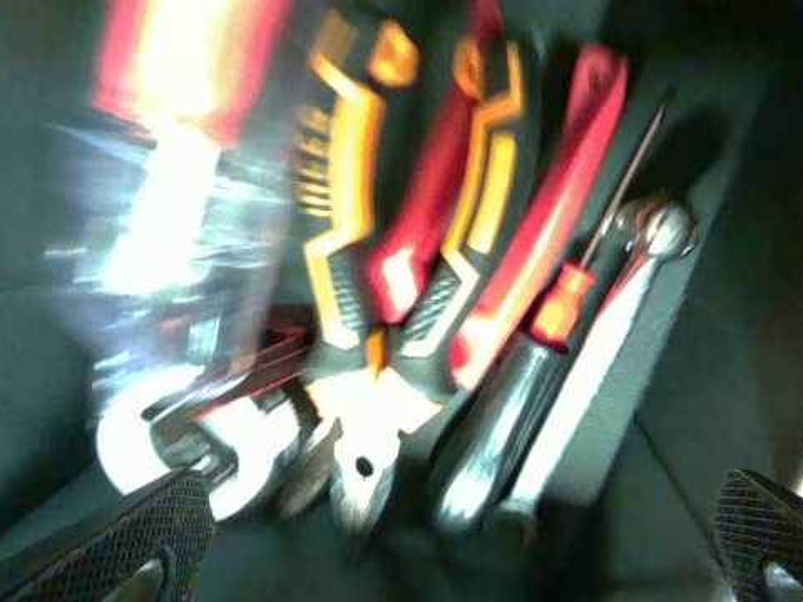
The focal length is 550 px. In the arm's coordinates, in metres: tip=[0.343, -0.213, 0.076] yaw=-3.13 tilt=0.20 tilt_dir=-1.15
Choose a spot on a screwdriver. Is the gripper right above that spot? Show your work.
Screwdriver: at (561, 306)
Going straight down, the gripper lands at: (481, 365)
Error right in the image ≈ 0.022 m
Error up in the image ≈ 0.017 m
Image right, in the arm's axes = (cos(yaw), sin(yaw)) = (cos(-3.13), sin(-3.13)) = (-1.000, -0.012)
Image up, in the arm's axes = (-sin(yaw), cos(yaw)) = (0.012, -1.000)
Move = error right × image right + error up × image up = 0.022 × (-1.000, -0.012) + 0.017 × (0.012, -1.000) = (-0.022, -0.017) m
New position = tip + move = (0.343, -0.213) + (-0.022, -0.017) = (0.321, -0.230) m
Length of the move = √((-0.022)² + (-0.017)²) = 0.028 m
Lined up (within 0.02 m)? 0.028 ≥ 0.02, so no
